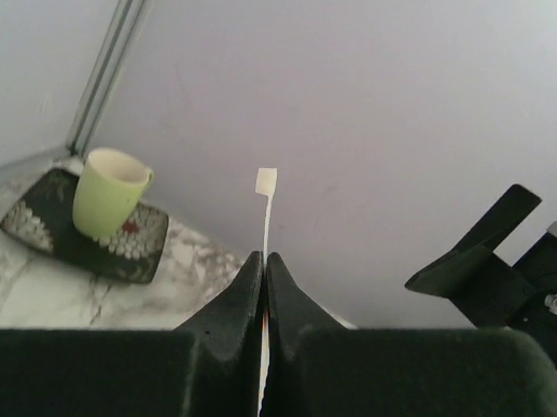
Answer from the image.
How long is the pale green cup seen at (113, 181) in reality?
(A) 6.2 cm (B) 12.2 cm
(B)

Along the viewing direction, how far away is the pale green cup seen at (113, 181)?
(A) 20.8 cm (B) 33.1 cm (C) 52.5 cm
(C)

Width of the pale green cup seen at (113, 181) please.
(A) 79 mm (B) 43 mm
(A)

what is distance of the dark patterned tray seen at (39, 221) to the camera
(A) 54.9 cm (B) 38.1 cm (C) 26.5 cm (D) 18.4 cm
(A)

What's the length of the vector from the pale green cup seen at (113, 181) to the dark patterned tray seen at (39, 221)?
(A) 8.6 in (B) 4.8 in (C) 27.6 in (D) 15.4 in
(B)

